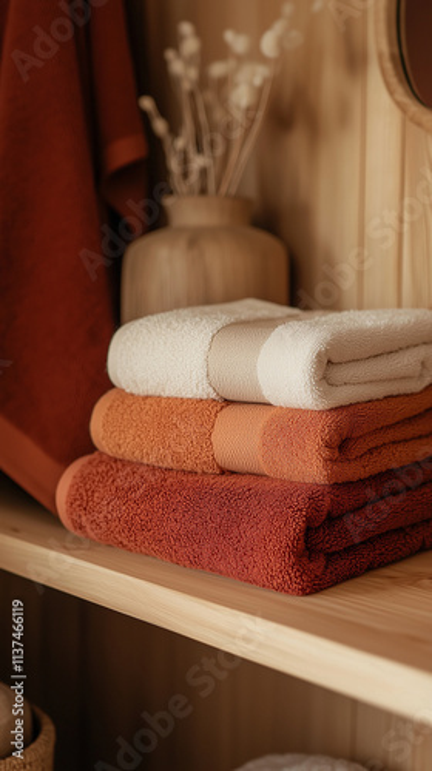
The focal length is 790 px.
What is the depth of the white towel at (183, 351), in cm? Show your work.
Opposite edges: (111, 341), (294, 314)
Real size ≈ 16.7 cm
Apparent size = √((294 - 111)² + (341 - 314)²) = 185 px
Depth = focal length · real size / apparent size = 790 · 16.7 / 185 = 71.3 cm
